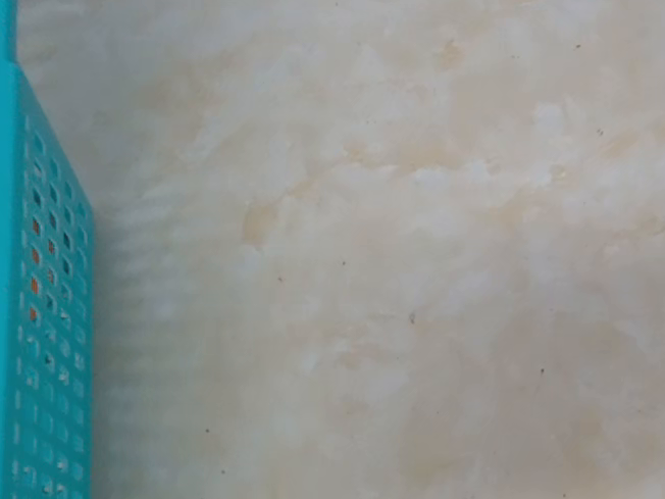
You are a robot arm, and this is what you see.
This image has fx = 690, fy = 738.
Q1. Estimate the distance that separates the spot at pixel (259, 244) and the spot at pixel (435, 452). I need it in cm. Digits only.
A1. 11.6

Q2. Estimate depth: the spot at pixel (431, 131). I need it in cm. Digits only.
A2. 31.9

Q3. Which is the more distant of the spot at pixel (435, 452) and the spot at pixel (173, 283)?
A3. spot at pixel (173, 283)

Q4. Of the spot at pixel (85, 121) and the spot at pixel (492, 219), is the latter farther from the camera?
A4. nope

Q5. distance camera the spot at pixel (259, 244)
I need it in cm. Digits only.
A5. 31.8

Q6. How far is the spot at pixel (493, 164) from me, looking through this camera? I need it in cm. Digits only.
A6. 30.5

